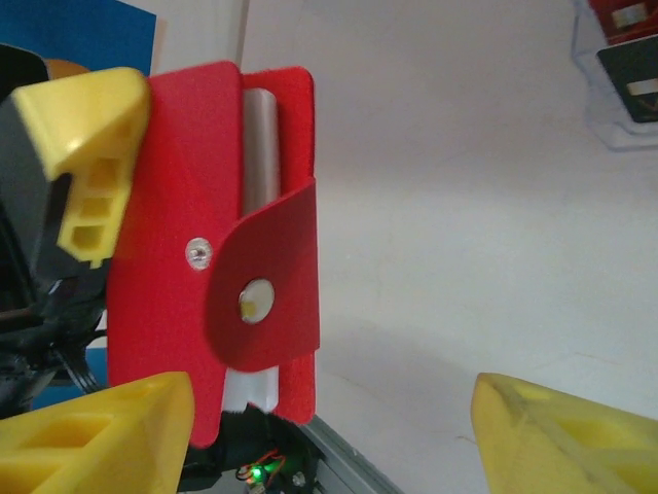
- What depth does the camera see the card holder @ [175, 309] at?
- Close to 4.8 inches.
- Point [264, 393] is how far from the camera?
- The camera is 4.7 inches from point [264, 393].
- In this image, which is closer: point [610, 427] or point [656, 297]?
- Going with point [610, 427].
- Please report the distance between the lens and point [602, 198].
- The camera is 8.2 inches from point [602, 198].
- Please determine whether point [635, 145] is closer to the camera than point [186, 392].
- No.
